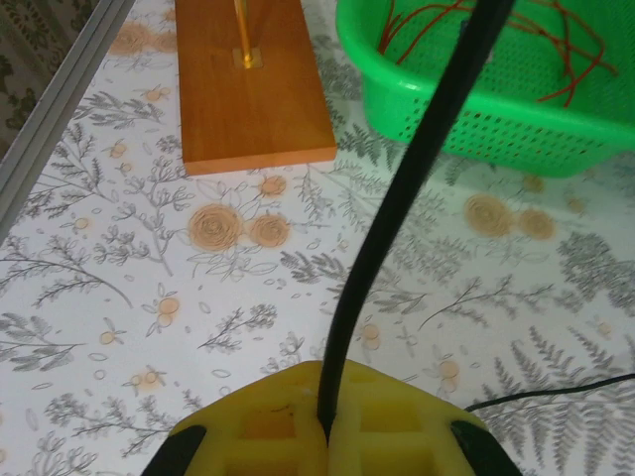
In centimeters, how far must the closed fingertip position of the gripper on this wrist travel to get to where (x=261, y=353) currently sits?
17.3

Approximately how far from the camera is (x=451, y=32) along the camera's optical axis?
397 mm

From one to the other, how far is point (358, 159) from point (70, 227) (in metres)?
0.228

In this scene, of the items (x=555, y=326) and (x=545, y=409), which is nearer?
(x=545, y=409)

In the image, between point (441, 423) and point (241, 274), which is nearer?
point (441, 423)

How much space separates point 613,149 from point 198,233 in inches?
11.79

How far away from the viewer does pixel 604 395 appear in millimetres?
262

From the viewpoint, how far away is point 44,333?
0.822ft

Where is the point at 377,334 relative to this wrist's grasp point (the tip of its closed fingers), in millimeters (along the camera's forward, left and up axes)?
(173, -37, -32)

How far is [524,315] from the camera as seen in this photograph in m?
0.281

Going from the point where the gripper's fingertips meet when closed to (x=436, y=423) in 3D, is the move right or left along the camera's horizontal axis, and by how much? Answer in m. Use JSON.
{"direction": "right", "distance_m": 0.017}

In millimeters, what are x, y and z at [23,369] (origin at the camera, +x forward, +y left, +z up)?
(241, 188, -82)

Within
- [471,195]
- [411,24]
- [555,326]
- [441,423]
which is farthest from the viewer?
[411,24]

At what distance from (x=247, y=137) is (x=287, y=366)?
176mm

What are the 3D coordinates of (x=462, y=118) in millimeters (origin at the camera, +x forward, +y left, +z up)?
(270, -100, 84)

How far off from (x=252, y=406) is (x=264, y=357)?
7.53 inches

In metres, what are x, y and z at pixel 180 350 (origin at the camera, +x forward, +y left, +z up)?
(0.253, 0.093, -0.074)

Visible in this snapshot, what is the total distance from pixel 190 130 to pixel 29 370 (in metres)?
0.197

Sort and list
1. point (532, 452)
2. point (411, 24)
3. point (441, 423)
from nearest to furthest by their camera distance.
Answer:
point (441, 423)
point (532, 452)
point (411, 24)

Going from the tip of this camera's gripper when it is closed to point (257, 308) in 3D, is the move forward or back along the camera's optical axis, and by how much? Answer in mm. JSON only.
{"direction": "forward", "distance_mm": 175}

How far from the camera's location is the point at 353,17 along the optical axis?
25.6cm

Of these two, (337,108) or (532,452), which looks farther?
(337,108)

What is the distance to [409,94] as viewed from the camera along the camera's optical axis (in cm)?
24.0

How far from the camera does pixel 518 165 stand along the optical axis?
316 mm

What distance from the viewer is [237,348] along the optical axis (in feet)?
0.841

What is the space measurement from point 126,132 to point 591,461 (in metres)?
0.413

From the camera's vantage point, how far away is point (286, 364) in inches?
10.03
